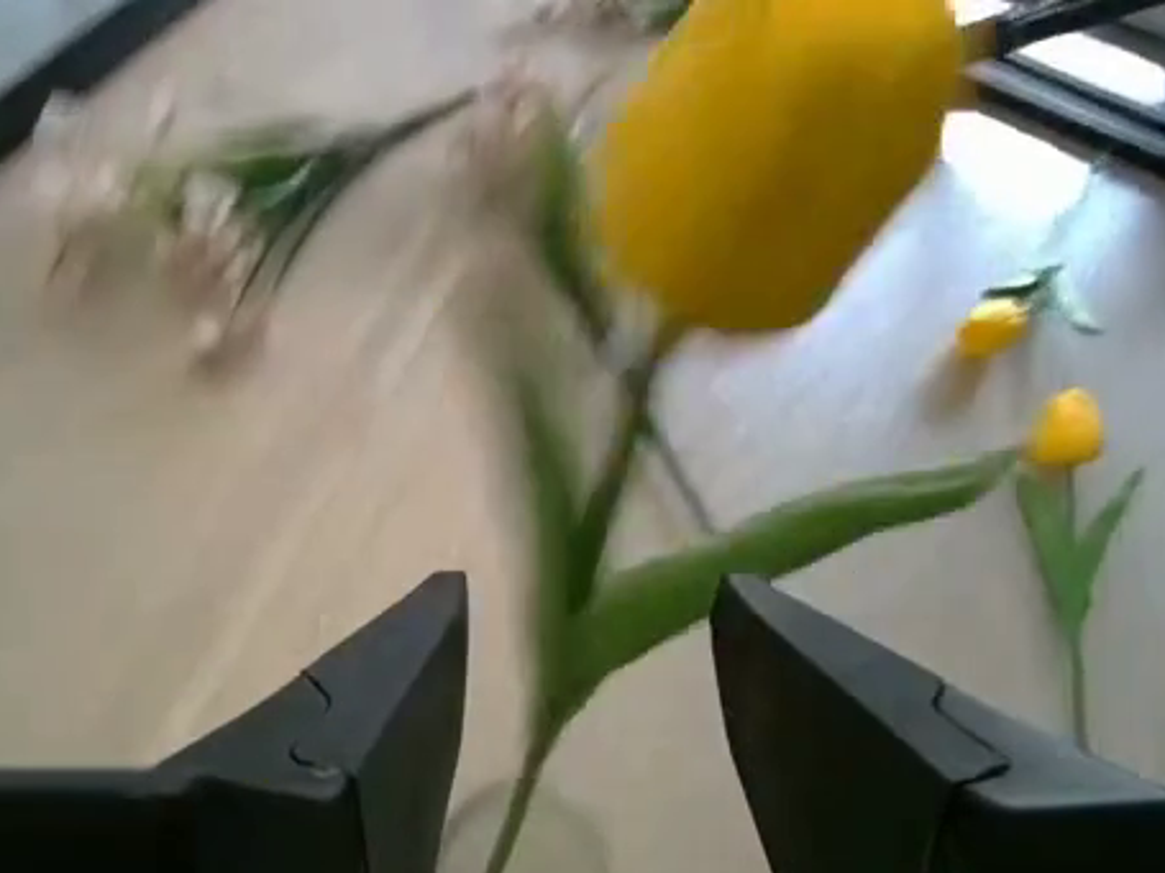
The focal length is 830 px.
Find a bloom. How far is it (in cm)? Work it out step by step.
Position in the image: (1066, 436)
Opposite edges: (1065, 392), (1065, 467)
Size in the image = 467 - 392 = 75 px
Actual size ≈ 4.5 cm
Distance = focal length * actual size / size in the image = 830 * 4.5 / 75 = 49.8 cm
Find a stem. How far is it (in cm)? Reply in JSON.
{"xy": [544, 741], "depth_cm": 34.7}
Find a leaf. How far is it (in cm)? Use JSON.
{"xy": [1043, 495], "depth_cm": 48.0}
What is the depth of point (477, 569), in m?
0.379
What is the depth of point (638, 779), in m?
0.347
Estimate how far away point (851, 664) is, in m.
0.077
